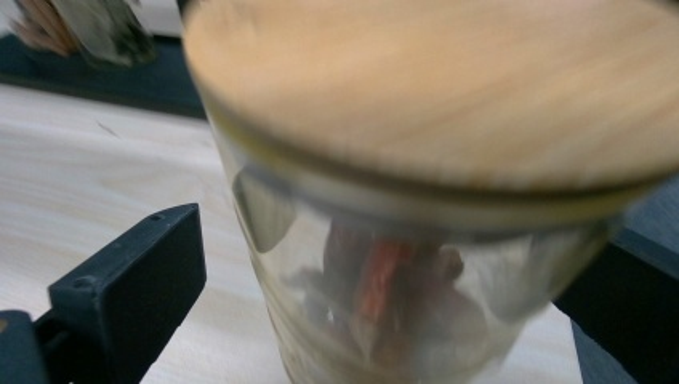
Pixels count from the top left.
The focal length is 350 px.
- Depth of the spot at pixel (56, 256) from the viewer? Report lengths in m. Use a full sentence.
- Seen from the camera, the spot at pixel (56, 256) lies at a depth of 0.202 m.
- How far away from the viewer does the spot at pixel (116, 154) sit? Report lengths in m. Use a full sentence.
- The camera is separated from the spot at pixel (116, 154) by 0.265 m.
- The spot at pixel (140, 258) is how far from the spot at pixel (180, 96)? Report lengths in m. Use a full sentence.
- Between the spot at pixel (180, 96) and the spot at pixel (140, 258), the distance is 0.266 m.
- Estimate how far from the lens the spot at pixel (175, 71) is. Report lengths in m. Use a full sentence.
- The spot at pixel (175, 71) has a depth from the camera of 0.326 m.
